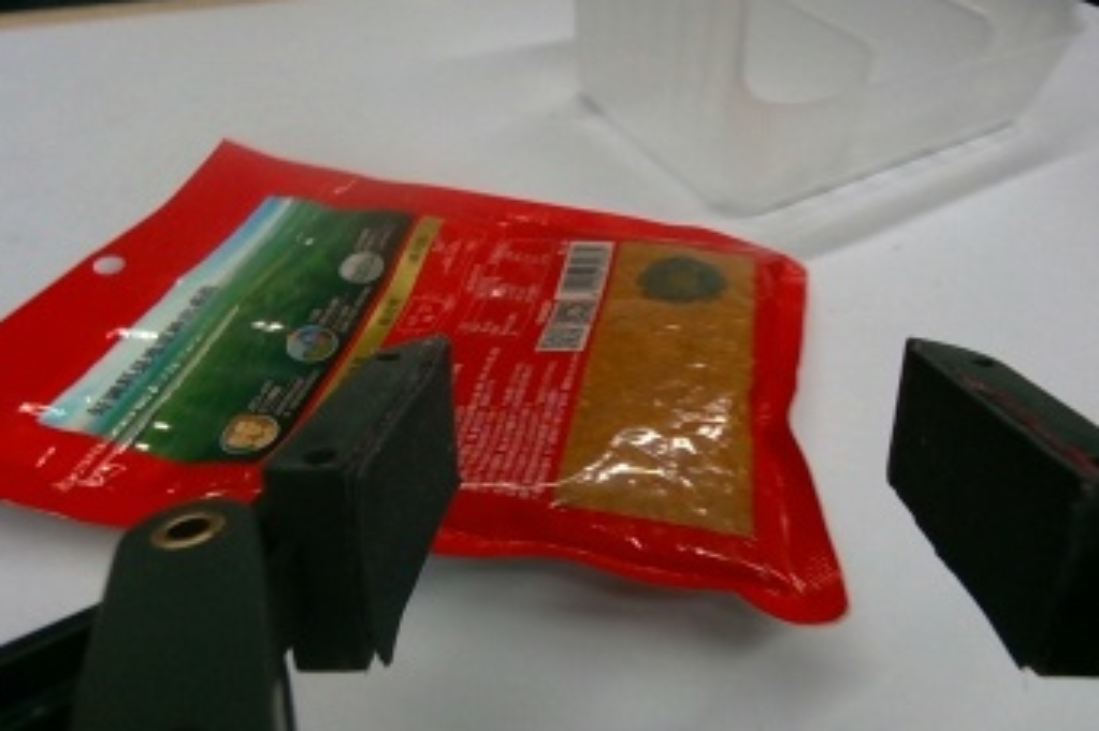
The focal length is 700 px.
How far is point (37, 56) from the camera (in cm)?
32.3
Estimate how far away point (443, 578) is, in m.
0.167
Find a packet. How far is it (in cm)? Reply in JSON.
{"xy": [114, 410], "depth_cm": 18.4}
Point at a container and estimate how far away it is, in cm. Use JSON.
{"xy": [791, 72], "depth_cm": 29.4}
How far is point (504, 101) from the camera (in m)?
0.334
